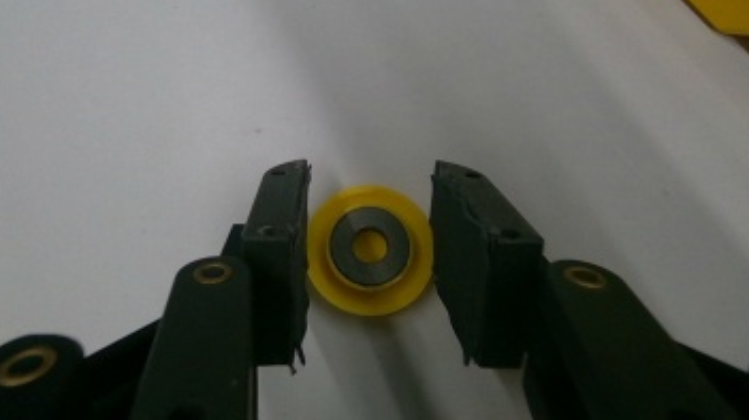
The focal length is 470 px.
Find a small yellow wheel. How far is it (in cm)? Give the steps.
Location: (370, 231)
Opposite edges: (370, 186), (370, 314)
Apparent size = 314 - 186 = 128 px
Real size ≈ 2.4 cm
Distance = focal length · real size / apparent size = 470 · 2.4 / 128 = 8.8 cm
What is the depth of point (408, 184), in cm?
11.7
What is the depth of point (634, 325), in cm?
5.5
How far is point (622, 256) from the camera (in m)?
0.11
